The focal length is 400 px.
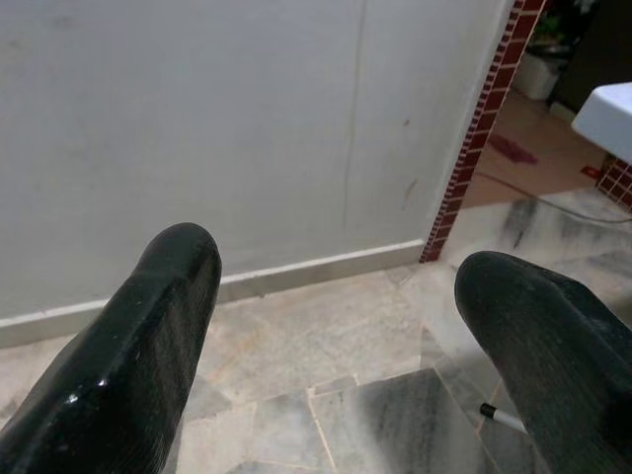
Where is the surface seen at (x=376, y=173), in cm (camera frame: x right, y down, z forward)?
(13.6, -15.3, 93.9)

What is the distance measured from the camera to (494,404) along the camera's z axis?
3.050ft

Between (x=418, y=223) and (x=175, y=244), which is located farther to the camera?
(x=418, y=223)

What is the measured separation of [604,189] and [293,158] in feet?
4.37

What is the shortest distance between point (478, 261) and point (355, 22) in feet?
2.34

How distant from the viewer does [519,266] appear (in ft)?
0.29

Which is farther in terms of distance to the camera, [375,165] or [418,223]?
[418,223]

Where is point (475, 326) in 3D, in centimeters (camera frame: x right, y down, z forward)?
(3.8, 2.1, 9.7)

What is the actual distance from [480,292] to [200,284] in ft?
0.21

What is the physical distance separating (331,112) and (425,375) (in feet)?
2.12

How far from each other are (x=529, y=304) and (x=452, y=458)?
3.037 ft

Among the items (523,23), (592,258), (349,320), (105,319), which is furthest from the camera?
(592,258)

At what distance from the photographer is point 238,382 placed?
0.92m

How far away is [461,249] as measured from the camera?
4.158ft

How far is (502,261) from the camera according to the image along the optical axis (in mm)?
93

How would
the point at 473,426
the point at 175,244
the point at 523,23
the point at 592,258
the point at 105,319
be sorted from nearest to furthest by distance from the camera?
the point at 105,319, the point at 175,244, the point at 523,23, the point at 473,426, the point at 592,258

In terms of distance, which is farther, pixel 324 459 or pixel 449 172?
pixel 449 172

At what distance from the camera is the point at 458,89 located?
856mm

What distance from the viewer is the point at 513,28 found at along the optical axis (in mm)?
777

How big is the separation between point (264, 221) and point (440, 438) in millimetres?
619

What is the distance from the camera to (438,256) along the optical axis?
1215 millimetres

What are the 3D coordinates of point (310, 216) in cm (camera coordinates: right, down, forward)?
(-1.9, -5.3, 96.7)

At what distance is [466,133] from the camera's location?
3.024 feet
